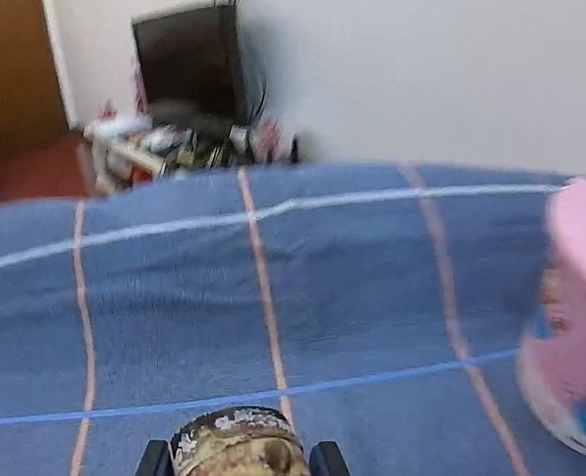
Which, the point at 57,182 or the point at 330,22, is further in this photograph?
the point at 57,182

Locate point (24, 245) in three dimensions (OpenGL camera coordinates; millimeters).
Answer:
(-143, 2, -209)

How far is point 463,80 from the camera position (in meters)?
0.921

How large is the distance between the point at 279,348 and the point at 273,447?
111mm

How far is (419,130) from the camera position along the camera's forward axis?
1.075 metres

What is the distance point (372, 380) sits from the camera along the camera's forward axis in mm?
189

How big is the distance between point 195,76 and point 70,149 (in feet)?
8.391

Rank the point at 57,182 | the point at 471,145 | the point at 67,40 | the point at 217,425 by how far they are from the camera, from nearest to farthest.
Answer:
the point at 217,425 < the point at 471,145 < the point at 57,182 < the point at 67,40

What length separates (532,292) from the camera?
21.7cm

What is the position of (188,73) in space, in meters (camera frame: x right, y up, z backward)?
(-0.367, 0.632, -1.565)

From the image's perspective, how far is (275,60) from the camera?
1407 mm

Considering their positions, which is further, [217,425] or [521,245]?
[521,245]

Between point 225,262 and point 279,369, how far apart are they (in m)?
0.056

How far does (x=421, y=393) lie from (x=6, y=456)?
7.44 inches

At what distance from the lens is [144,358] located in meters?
0.196

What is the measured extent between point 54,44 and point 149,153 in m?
2.960

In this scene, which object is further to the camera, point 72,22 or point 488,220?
point 72,22

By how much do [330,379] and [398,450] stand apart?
4.7 cm

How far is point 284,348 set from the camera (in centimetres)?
20.2

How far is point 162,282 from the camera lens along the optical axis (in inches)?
8.09

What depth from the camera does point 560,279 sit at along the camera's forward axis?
14.7 centimetres

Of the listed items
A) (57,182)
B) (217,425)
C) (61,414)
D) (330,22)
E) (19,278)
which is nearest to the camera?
(217,425)

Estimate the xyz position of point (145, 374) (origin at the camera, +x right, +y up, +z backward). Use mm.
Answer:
(-68, -62, -192)
